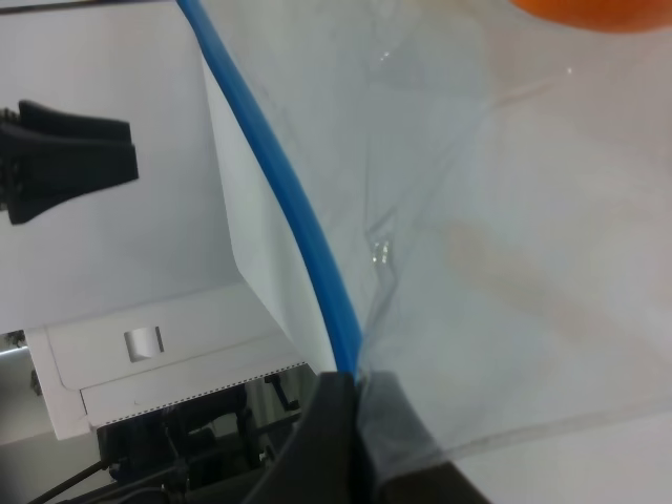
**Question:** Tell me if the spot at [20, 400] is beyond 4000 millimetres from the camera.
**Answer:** no

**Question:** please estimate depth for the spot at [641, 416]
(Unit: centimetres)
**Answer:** about 22.1 centimetres

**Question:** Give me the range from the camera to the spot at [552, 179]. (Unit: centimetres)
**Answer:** about 23.1 centimetres

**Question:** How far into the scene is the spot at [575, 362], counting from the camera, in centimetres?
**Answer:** about 24.5 centimetres

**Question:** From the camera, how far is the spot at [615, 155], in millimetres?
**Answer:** about 188 millimetres

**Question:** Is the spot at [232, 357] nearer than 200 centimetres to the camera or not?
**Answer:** yes

